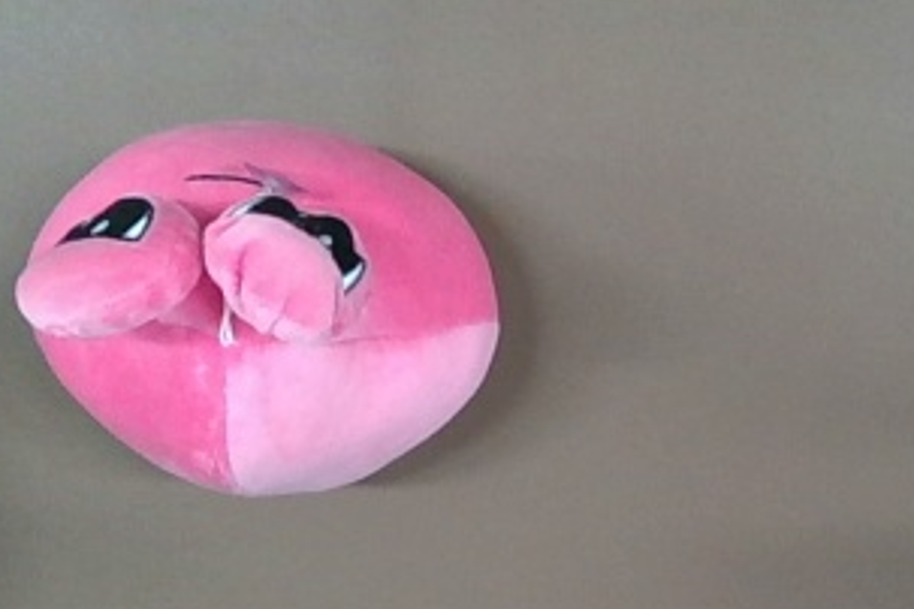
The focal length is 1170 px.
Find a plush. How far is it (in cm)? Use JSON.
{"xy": [260, 296], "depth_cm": 36.9}
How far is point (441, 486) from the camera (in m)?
0.58
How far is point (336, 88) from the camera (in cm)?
53.5
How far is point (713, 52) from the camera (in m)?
0.53
